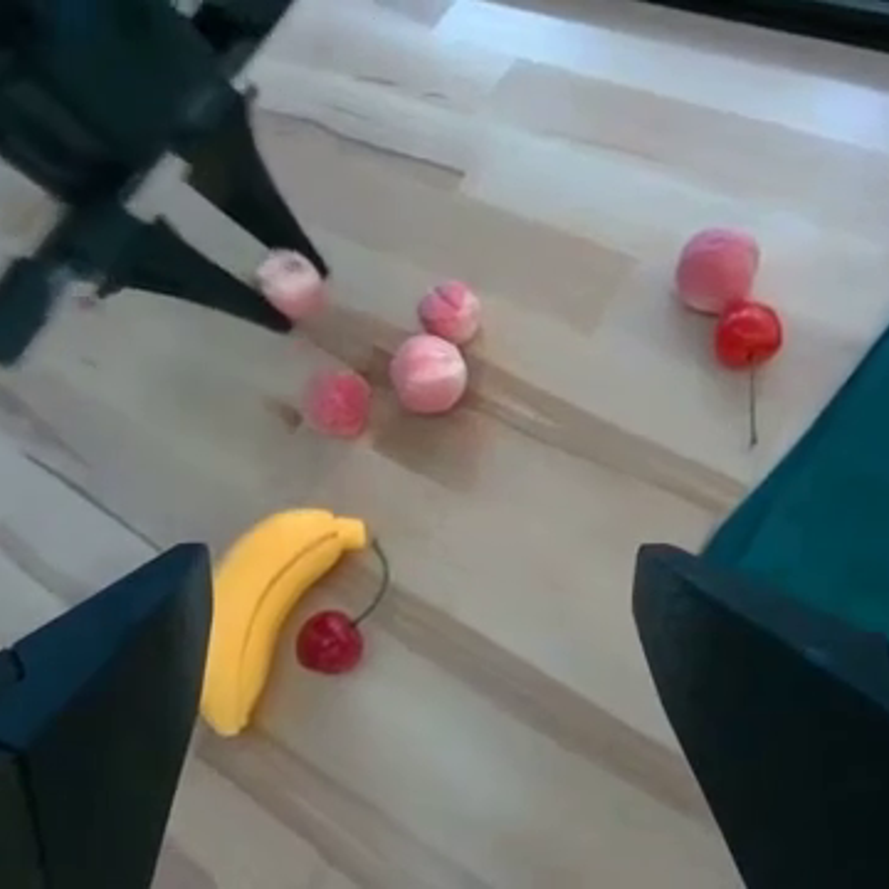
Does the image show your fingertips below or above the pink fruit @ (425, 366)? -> below
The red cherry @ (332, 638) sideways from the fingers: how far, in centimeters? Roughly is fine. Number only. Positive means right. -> -3
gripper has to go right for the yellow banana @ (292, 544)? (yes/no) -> no
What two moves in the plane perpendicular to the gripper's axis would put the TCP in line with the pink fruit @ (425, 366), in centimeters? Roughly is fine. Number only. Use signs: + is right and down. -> [1, 3]
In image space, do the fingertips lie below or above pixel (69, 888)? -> above
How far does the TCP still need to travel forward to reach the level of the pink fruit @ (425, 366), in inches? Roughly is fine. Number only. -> 9
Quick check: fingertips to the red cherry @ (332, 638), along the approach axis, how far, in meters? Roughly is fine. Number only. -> 0.16
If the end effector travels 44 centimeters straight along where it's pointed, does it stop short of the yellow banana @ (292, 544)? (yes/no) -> no
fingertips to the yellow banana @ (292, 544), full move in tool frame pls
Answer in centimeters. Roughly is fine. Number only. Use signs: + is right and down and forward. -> [-4, 9, 19]
